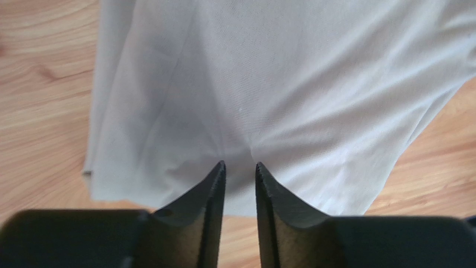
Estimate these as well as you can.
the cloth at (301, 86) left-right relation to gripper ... right
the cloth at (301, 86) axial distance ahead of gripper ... 3.4 cm
